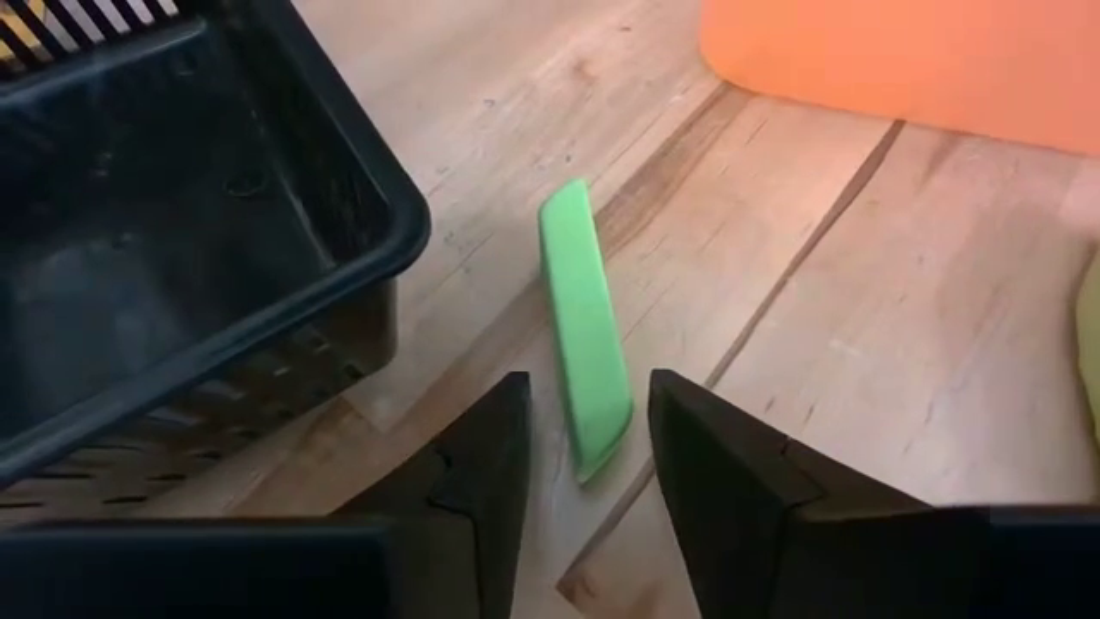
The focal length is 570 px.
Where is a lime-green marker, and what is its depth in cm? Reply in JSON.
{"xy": [590, 349], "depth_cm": 9.9}
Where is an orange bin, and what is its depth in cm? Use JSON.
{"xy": [968, 66], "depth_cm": 13.3}
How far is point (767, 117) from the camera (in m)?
0.15
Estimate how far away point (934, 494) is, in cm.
10.9
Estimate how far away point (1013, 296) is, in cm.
12.7
